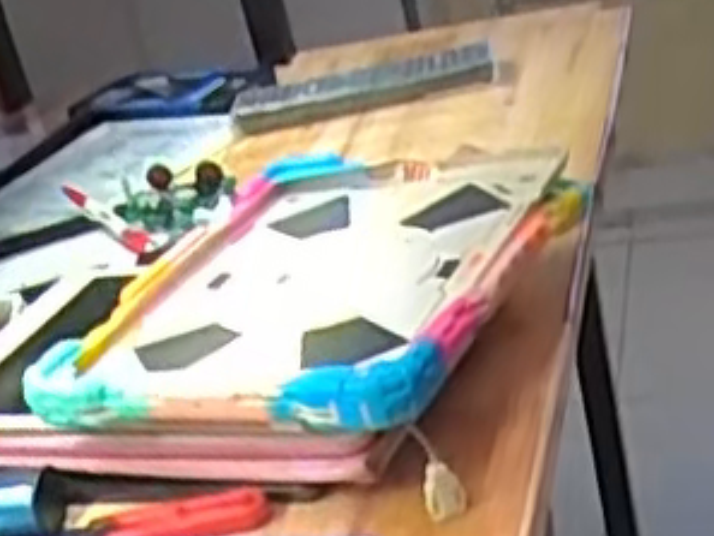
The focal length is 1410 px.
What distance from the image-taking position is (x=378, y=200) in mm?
718

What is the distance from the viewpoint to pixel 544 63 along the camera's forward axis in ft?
3.567

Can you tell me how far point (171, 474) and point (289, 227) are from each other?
0.169 meters

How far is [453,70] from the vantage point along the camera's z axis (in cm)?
98.0

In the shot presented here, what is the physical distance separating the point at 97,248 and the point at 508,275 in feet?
1.158

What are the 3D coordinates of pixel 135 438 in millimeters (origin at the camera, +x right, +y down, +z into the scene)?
(-95, 73, 603)

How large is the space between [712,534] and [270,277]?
1133 mm

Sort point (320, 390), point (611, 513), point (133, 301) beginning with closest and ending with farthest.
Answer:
point (320, 390), point (133, 301), point (611, 513)

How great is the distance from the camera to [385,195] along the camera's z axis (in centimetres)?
71.9

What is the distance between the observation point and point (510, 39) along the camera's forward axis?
41.95 inches

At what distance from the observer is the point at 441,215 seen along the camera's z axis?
27.03 inches

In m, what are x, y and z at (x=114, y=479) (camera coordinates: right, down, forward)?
(-0.107, 0.093, 0.617)

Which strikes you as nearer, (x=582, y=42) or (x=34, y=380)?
(x=34, y=380)

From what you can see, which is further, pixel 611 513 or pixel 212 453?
pixel 611 513

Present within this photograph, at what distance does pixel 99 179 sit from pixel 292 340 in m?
0.396

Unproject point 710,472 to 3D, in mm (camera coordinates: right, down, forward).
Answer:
(413, 239, 1664)

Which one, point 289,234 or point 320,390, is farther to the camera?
point 289,234

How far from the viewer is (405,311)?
1.985 feet

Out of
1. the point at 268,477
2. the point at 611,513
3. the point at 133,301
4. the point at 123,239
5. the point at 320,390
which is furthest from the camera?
the point at 611,513

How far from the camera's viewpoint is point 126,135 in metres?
1.042

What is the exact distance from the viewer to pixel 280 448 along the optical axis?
580mm

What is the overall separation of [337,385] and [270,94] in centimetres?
52.3

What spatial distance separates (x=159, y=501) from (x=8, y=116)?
658 mm
